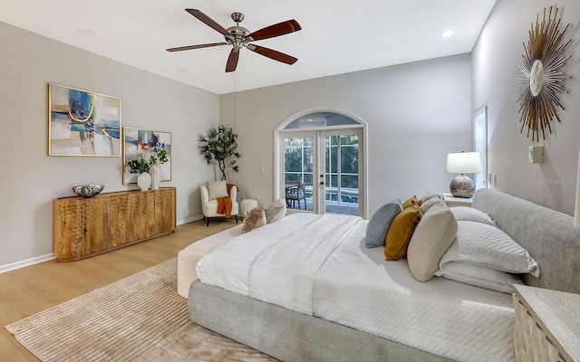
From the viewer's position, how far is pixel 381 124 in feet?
14.5

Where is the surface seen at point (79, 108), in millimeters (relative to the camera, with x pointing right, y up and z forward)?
(-3134, 1085, 3543)

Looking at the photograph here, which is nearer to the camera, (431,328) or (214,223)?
(431,328)

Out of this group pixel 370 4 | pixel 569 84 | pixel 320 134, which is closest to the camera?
pixel 569 84

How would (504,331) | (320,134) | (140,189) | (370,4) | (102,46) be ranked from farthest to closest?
(320,134) > (140,189) > (102,46) > (370,4) > (504,331)

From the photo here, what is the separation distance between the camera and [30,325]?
1919 mm

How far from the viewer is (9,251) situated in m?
2.98

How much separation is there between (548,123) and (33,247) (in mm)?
5451

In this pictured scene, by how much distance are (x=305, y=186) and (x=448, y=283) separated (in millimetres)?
4079

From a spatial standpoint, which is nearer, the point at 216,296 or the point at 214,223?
the point at 216,296

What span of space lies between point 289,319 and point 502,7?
346 centimetres

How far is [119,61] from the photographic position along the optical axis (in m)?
4.05

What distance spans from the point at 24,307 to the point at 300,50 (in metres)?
4.37

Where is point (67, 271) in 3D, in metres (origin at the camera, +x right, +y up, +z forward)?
(-2.72, -1.11, 2.91)

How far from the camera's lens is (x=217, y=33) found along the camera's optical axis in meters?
3.23

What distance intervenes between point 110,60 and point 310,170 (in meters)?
4.08

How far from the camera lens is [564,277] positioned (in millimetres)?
1033

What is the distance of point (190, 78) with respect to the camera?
489 cm

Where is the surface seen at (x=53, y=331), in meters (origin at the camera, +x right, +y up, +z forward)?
(-1.83, -1.17, 1.85)

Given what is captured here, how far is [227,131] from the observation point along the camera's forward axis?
5867 millimetres

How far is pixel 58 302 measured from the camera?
225cm

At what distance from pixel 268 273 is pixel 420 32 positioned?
143 inches

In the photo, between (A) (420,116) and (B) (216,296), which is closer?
(B) (216,296)
